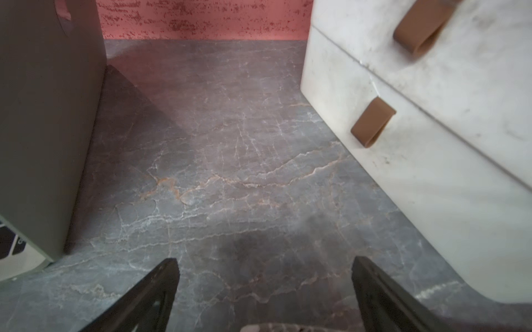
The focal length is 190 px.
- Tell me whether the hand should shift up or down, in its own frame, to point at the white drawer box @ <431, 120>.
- Up.
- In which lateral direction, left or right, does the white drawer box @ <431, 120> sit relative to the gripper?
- Right.
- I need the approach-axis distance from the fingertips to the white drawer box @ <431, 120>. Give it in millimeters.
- 53 millimetres.
